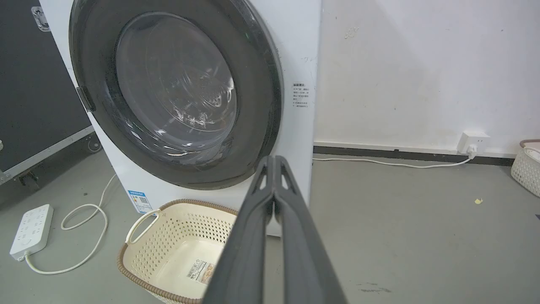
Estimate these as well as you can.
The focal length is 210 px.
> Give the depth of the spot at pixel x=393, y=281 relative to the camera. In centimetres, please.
About 54 centimetres.
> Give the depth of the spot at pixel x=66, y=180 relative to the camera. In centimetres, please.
About 101 centimetres.
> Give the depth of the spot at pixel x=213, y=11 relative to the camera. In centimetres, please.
About 32 centimetres.
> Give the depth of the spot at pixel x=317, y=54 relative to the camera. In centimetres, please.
About 36 centimetres.
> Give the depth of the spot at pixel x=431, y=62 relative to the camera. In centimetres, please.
About 77 centimetres.
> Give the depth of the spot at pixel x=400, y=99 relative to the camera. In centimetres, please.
About 86 centimetres.
